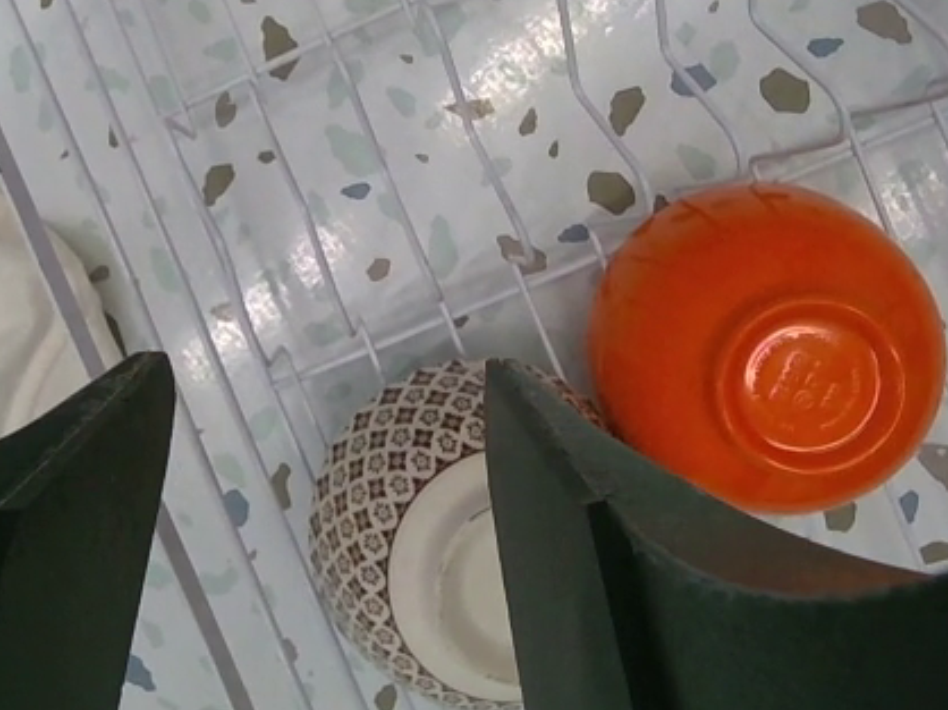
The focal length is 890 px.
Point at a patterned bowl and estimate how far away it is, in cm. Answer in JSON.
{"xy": [402, 538], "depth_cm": 25.6}
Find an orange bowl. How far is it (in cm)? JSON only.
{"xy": [765, 339], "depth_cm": 24.8}
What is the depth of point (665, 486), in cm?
9.1
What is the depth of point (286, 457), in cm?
36.0
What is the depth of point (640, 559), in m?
0.07
